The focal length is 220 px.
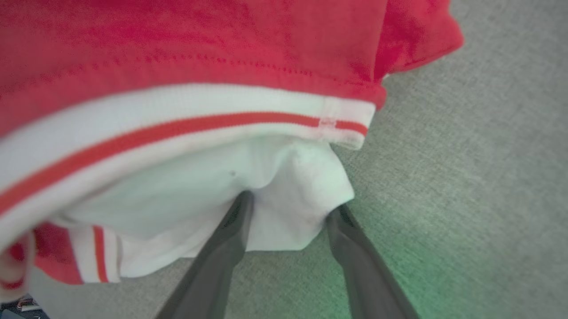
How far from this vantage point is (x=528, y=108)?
0.08 m
